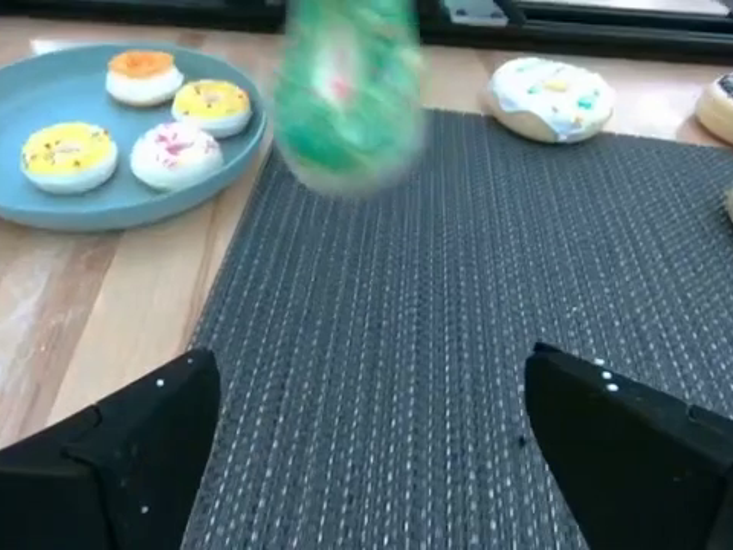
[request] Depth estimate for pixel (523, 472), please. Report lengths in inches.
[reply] 7.1in.
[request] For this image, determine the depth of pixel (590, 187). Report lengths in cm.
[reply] 31.1cm.
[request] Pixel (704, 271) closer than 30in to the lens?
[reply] Yes.
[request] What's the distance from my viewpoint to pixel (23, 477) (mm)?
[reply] 44mm.
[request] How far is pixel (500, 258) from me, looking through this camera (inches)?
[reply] 10.1in.
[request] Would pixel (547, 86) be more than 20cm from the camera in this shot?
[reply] Yes.
